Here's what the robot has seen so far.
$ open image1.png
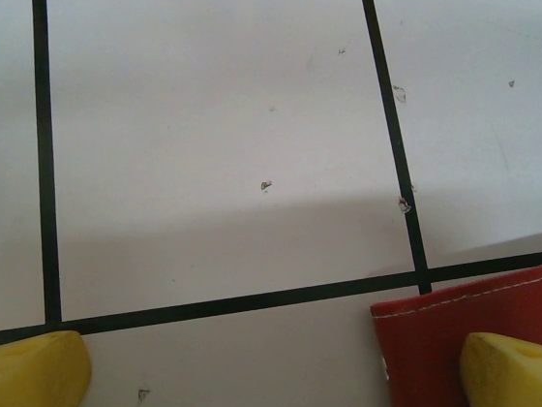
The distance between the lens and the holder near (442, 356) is 9.8 cm.
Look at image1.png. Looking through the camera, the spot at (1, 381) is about 6.6 cm away.
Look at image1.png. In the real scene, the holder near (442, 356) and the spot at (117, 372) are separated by 8.3 cm, point to point.
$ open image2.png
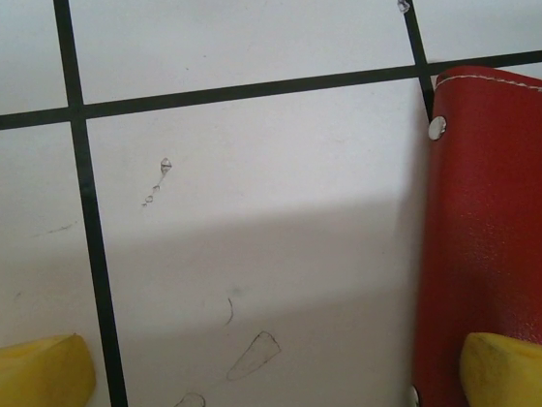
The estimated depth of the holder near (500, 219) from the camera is 10.0 cm.
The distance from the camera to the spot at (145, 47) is 10.5 cm.
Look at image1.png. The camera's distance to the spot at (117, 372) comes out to 9.3 cm.
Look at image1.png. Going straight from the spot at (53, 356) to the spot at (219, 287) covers 4.0 cm.
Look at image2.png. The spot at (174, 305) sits 9.7 cm from the camera.
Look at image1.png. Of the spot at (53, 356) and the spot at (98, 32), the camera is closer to the spot at (53, 356).
